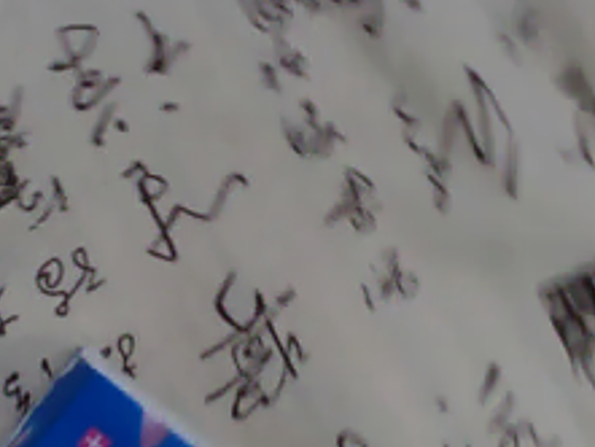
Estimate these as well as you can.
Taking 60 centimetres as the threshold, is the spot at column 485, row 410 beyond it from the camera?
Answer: no
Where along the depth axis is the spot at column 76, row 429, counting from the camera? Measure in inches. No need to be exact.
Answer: Looks like 13 inches.
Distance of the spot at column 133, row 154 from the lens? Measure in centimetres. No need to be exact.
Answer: Estimated at 38 centimetres.
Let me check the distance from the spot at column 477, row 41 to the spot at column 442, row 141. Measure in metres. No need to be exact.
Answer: About 0.03 metres apart.
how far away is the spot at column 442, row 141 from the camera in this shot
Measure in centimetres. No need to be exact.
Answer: That's 41 centimetres.
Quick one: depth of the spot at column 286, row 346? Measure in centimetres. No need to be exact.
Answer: Maybe 40 centimetres.
